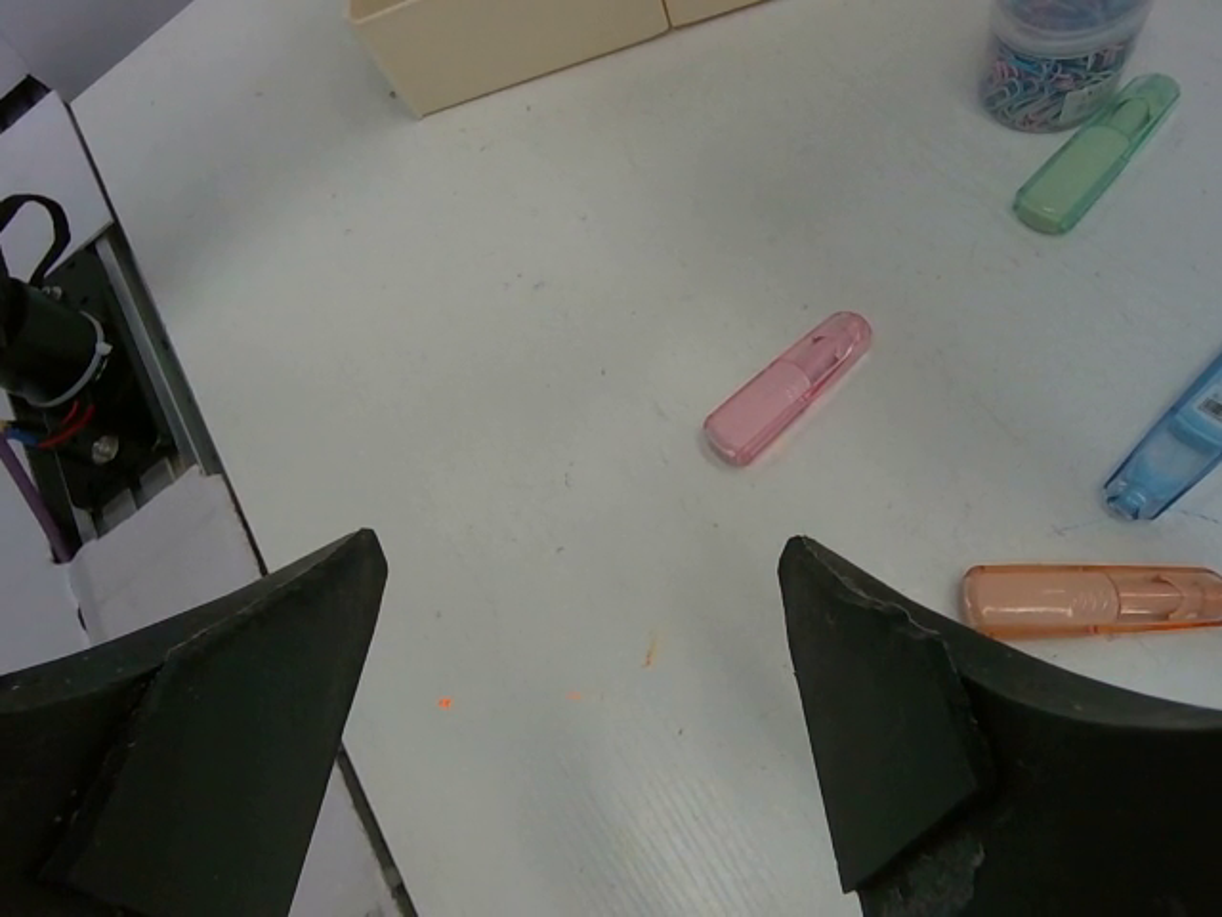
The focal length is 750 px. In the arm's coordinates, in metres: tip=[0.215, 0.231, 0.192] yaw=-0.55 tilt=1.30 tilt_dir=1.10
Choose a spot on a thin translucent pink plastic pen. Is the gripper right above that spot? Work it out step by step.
Thin translucent pink plastic pen: pixel (770, 402)
Going straight down, the gripper lands at: (722, 669)
Offset right in the image ≈ 0.029 m
Offset up in the image ≈ 0.109 m
Image right, in the arm's axes = (cos(yaw), sin(yaw)) = (cos(-0.55), sin(-0.55)) = (0.853, -0.523)
Image up, in the arm's axes = (-sin(yaw), cos(yaw)) = (0.523, 0.853)
Move = offset right × image right + offset up × image up = 0.029 × (0.853, -0.523) + 0.109 × (0.523, 0.853) = (0.082, 0.078) m
Target = tip + move = (0.215, 0.231) + (0.082, 0.078) = (0.297, 0.309) m
Distance to move = √(0.082² + 0.078²) = 0.113 m
Lined up (within 0.02 m)? 0.113 ≥ 0.02, so no
